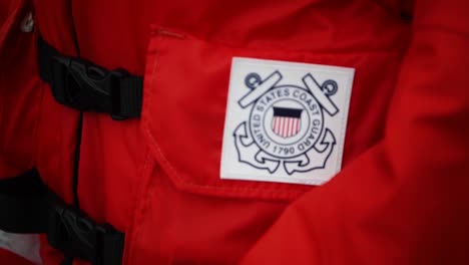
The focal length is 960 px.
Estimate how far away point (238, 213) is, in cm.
61.5
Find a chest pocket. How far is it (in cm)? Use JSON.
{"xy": [204, 109], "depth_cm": 60.3}
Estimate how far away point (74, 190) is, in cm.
70.3
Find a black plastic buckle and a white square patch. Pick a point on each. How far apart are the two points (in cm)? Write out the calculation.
Black plastic buckle: at (86, 85), depth ≈ 66.2 cm
White square patch: at (285, 121), depth ≈ 60.4 cm
Gap across the image ≈ 13.6 cm
Depth gap = 66.2 - 60.4 = 5.8 cm
Straight-line distance = √(gap across the image² + depth gap²) = √(13.6² + 5.8²) = 14.8 cm
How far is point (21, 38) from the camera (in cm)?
72.4
